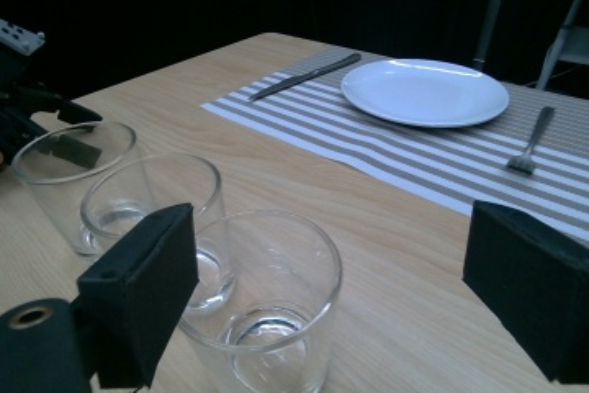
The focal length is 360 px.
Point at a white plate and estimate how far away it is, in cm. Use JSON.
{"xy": [427, 94], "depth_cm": 46.2}
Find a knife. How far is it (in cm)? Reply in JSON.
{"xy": [292, 81], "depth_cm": 51.1}
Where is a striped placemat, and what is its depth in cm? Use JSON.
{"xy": [444, 162], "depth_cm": 35.1}
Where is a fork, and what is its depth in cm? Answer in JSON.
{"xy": [521, 162], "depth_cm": 33.5}
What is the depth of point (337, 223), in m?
0.29
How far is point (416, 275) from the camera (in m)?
0.25
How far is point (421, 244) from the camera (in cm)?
27.0
